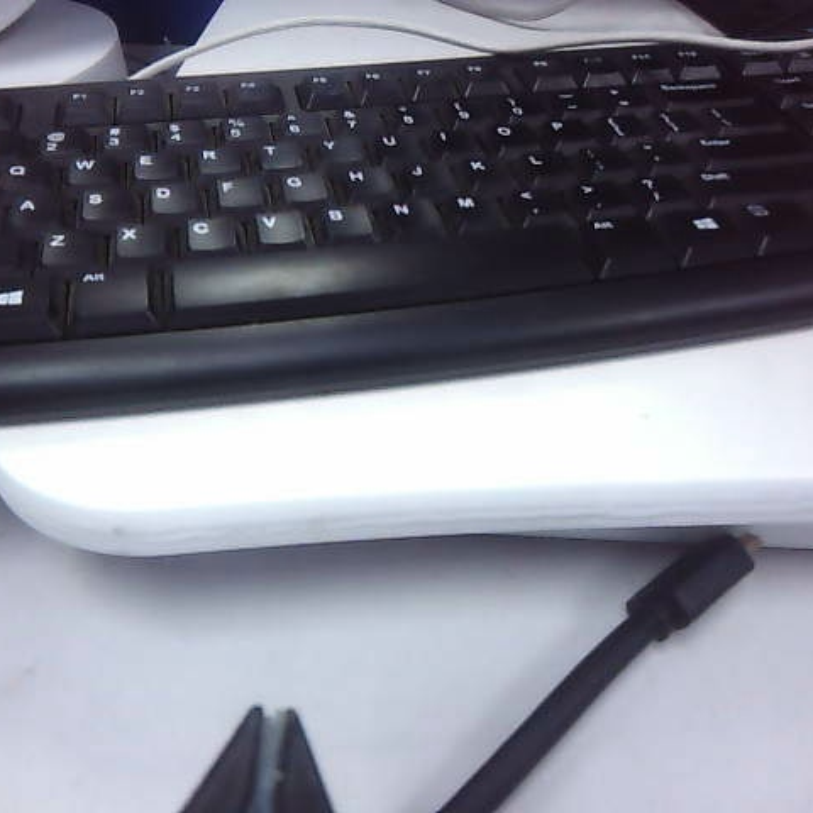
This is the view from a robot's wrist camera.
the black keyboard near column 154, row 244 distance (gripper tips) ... 14.0 cm
